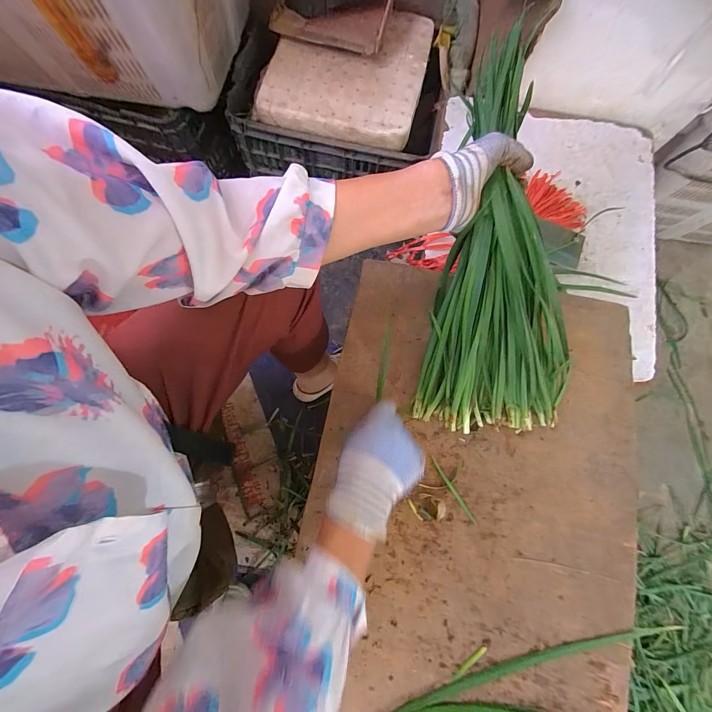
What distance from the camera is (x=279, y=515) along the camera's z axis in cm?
71.8

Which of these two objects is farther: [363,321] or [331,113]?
[331,113]

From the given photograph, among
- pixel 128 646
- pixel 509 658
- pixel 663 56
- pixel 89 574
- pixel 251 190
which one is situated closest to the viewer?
pixel 89 574

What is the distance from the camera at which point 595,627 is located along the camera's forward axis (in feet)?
1.159

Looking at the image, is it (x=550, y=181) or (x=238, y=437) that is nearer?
(x=550, y=181)

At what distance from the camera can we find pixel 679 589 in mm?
771

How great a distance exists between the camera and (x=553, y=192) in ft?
1.966

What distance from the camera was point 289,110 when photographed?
64.2cm

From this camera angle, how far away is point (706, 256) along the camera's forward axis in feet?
3.212

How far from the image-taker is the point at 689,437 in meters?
0.858

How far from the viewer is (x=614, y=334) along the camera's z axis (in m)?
0.438

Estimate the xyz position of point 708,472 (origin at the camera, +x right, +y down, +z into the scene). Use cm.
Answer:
(96.7, 31.9, 84.1)

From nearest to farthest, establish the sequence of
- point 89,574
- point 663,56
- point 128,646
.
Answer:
point 89,574
point 128,646
point 663,56

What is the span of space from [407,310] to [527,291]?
160 mm

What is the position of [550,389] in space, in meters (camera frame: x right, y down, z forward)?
(0.235, 0.040, 0.371)

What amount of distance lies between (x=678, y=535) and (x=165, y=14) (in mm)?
1546

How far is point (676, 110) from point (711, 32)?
0.455ft

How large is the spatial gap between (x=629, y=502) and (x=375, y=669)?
0.364 m

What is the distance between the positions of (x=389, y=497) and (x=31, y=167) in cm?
35.5

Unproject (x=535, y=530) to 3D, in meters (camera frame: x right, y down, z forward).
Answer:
(0.220, 0.213, 0.376)

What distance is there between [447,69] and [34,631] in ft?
3.272

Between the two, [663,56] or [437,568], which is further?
[663,56]

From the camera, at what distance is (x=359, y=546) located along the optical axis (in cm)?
27.8
